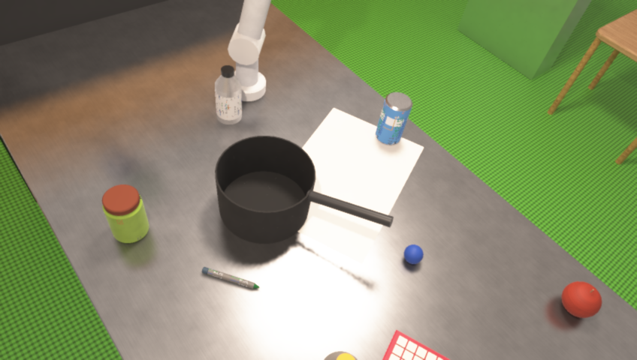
Depth-wise, of the spot at pixel (43,265) and the ball @ (413,254), the nearer is the ball @ (413,254).
The camera sees the jar @ (125,213) at a depth of 87.0 centimeters.
The distance of the jar @ (125,213) from the spot at pixel (246,142) is about 27.8 centimeters.
